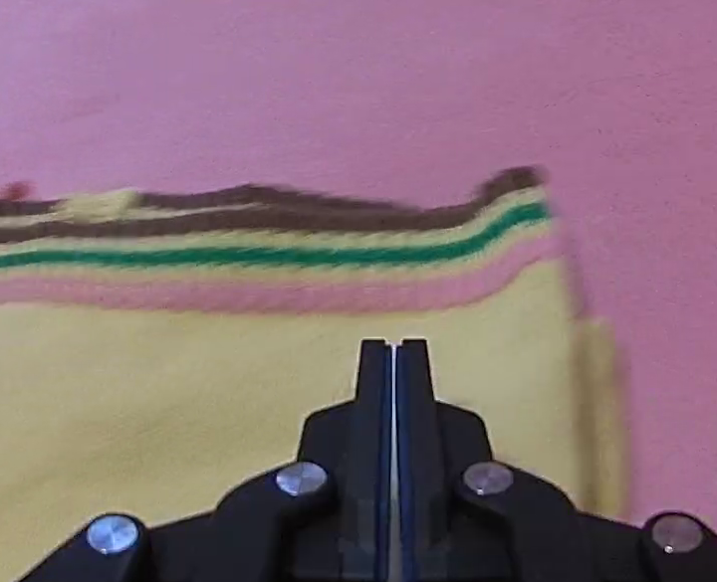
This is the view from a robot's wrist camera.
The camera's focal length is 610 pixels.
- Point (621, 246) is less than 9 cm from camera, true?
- No.
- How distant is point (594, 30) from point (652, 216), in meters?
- 0.093 m
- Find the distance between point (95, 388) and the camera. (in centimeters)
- Point (95, 388) sits about 17.3 cm away.
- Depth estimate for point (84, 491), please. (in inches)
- Close to 6.2 in.
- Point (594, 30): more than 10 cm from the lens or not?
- Yes.
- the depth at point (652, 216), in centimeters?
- Looks like 17.6 cm.
